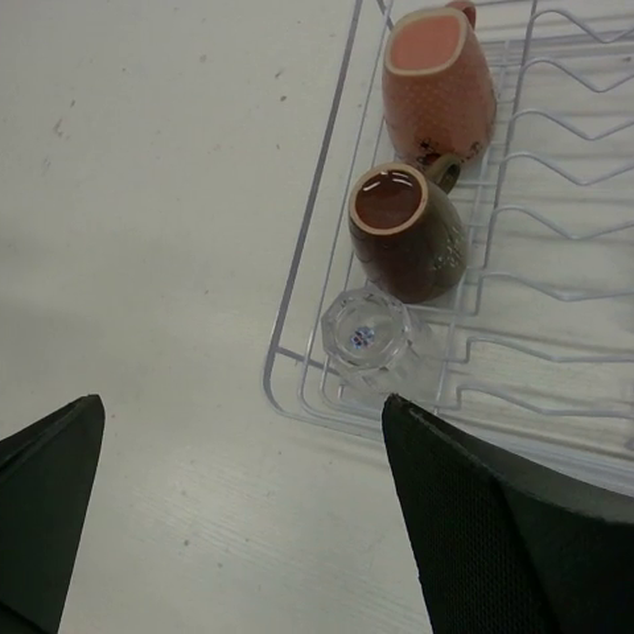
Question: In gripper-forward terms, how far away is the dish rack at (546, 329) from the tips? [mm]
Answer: about 123 mm

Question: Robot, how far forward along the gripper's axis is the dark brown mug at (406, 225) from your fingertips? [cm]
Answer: about 12 cm

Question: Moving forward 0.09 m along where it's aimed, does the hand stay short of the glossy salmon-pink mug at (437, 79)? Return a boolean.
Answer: true

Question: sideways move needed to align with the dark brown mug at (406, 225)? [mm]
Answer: 83 mm to the right

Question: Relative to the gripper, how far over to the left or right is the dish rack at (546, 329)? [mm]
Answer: 190 mm to the right

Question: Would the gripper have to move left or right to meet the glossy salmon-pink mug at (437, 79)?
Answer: right

